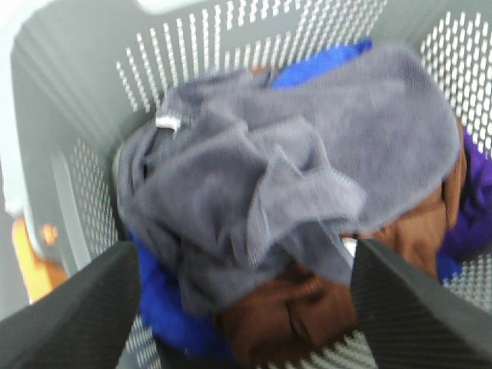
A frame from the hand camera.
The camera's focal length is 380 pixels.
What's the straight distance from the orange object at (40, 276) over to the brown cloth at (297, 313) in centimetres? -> 17.7 cm
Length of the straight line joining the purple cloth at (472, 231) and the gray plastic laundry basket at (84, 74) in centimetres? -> 36.4 cm
